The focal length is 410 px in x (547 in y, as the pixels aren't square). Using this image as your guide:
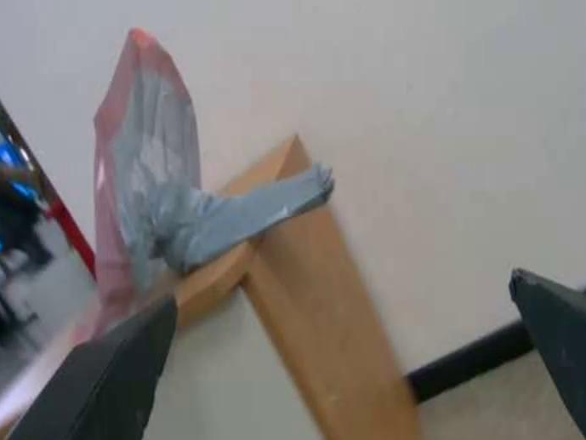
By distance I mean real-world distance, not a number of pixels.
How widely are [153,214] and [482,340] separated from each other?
1.980 ft

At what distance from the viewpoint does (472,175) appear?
2.132 feet

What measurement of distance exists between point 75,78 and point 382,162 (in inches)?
19.98

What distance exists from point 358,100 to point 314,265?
0.754ft

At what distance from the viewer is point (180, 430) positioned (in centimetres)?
42.8

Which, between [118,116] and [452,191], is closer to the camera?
[118,116]

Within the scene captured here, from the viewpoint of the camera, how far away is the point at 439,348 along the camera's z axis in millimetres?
737

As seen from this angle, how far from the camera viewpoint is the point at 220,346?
0.390m

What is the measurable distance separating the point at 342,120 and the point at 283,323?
0.335 metres

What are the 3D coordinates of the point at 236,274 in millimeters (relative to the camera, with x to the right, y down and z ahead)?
(-48, 35, 356)

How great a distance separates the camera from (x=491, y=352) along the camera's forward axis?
71.6cm

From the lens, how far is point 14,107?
2.365 feet

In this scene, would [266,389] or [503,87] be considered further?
[503,87]

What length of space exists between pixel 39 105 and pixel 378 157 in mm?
565

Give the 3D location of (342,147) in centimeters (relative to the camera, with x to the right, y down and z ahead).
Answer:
(8.0, -8.7, 66.7)

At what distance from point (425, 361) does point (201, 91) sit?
531mm

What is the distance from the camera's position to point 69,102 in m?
0.706

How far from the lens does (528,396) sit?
2.137 feet

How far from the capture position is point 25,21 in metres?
0.676

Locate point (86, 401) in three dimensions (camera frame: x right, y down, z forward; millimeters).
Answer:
(-41, 27, 82)

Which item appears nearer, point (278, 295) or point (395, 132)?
point (278, 295)
